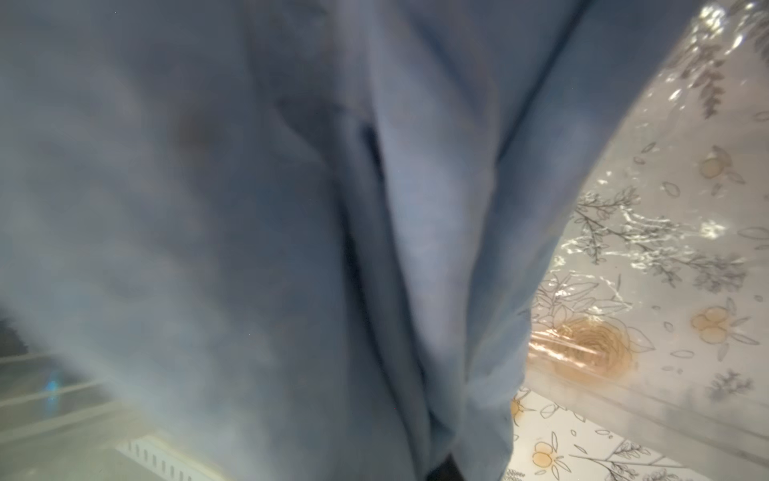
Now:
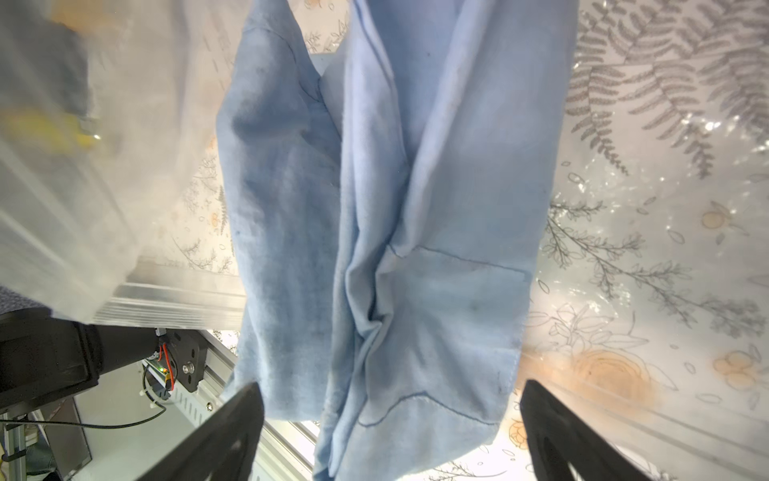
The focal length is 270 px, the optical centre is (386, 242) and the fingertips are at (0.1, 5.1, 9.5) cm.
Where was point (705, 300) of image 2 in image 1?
[692, 257]
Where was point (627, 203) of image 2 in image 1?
[624, 151]
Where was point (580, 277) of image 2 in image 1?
[565, 241]
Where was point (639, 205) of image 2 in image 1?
[636, 153]
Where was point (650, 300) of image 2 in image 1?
[637, 262]
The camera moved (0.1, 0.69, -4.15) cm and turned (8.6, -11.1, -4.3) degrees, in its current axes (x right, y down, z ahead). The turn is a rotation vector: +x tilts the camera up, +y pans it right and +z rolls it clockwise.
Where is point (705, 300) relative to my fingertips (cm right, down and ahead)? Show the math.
Same point in image 1: (692, 257)
Lens distortion: small
Corrected for the turn = (692, 257) rotated by (-8.6, 11.1, 4.3) degrees = (857, 344)
Disparity in x = 857 − 705 = 152 px
Pixels from centre = 857 − 386 = 471 px
Depth = (focal length × move right − pixels from centre × move ahead) ÷ disparity = (270 × 0.1 − 471 × (-4.15)) ÷ 152 = (27 − (-1954.65)) ÷ 152 = 1981.65 ÷ 152 = 13.0 cm
Right of the camera ≈ 15.5 cm
Down from the camera ≈ 2.6 cm
From the fingertips = (right, down, depth) − fingertips = (15.5, 2.6, 13.0) − (0.1, 5.1, 9.5) = (15.4, -2.5, 3.5) cm
Between the fingers? no
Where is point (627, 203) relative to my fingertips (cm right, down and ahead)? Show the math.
Same point in image 1: (624, 151)
Lens distortion: small
Corrected for the turn = (624, 151) rotated by (-8.6, 11.1, 4.3) degrees = (731, 202)
Disparity in x = 731 − 627 = 104 px
Pixels from centre = 731 − 386 = 345 px
Depth = (focal length × move right − pixels from centre × move ahead) ÷ disparity = (270 × 0.1 − 345 × (-4.15)) ÷ 104 = (27 − (-1431.75)) ÷ 104 = 1458.75 ÷ 104 = 14.0 cm
Right of the camera = (x − centre x) × depth ÷ focal length = (627 − 386) × 14.0 ÷ 270 = 12.5 cm
Down from the camera = (y − centre y) × depth ÷ focal length = (203 − 242) × 14.0 ÷ 270 = -2.0 cm
From the fingertips = (right, down, depth) − fingertips = (12.5, -2.0, 14.0) − (0.1, 5.1, 9.5) = (12.4, -7.1, 4.5) cm
Between the fingers? no
